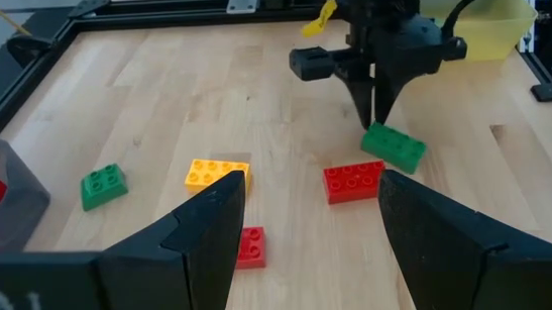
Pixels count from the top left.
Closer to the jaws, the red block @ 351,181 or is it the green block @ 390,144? The red block
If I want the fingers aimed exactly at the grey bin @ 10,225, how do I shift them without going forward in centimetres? 26.8 cm to the left, 13.2 cm down
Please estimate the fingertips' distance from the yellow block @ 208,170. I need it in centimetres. 25.5 cm
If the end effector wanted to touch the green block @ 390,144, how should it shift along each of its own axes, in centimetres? 10.7 cm to the right, 7.8 cm down, 23.3 cm forward
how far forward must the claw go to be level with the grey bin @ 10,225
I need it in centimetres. 16.1 cm
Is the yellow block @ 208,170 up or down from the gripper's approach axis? Down
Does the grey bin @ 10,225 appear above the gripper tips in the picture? No
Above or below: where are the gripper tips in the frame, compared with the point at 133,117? Below
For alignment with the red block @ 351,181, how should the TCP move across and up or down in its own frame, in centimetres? 6.0 cm to the right, 10.1 cm down
